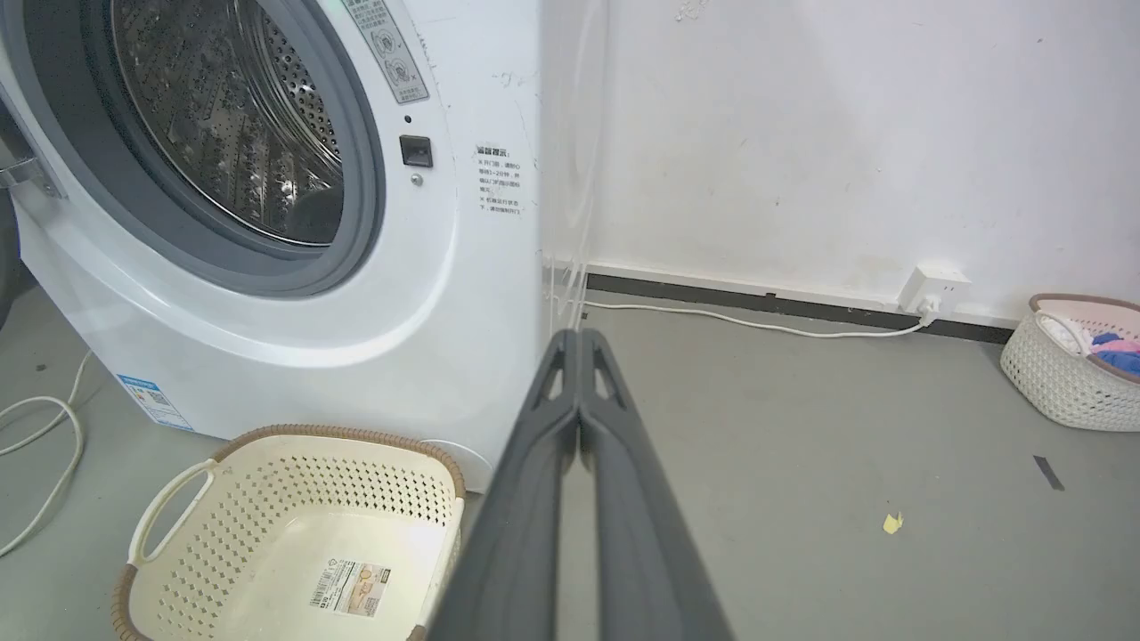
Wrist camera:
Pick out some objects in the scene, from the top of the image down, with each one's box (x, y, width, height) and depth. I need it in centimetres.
white washing machine: [0, 0, 607, 491]; 52.7 cm
white power socket: [899, 265, 72, 52]; 81.7 cm
white laundry basket: [112, 426, 353, 215]; 55.4 cm

